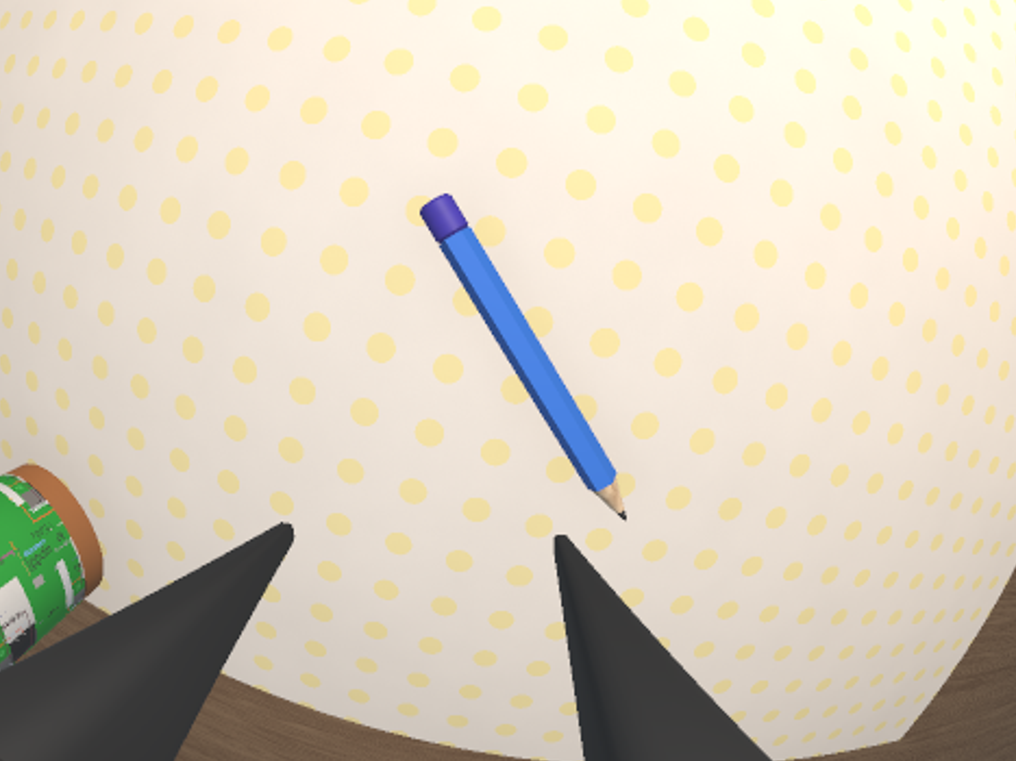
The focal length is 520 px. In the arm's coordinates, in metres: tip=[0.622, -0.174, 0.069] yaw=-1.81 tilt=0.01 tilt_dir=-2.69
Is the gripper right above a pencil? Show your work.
Pencil: pixel (521, 348)
Spot straight below the gripper: (435, 479)
Error right in the picture ≈ 0.028 m
Error up in the picture ≈ 0.046 m
Picture right, in the arm's axes = (cos(yaw), sin(yaw)) = (cos(-1.81), sin(-1.81)) = (-0.237, -0.972)
Picture up, in the arm's axes = (-sin(yaw), cos(yaw)) = (0.972, -0.237)
Move = error right × picture right + error up × picture up = 0.028 × (-0.237, -0.972) + 0.046 × (0.972, -0.237) = (0.038, -0.038) m
Target = tip + move = (0.622, -0.174) + (0.038, -0.038) = (0.660, -0.212) m
Length of the move = √(0.038² + (-0.038)²) = 0.054 m
Lined up (within 0.02 m)? 0.054 ≥ 0.02, so no
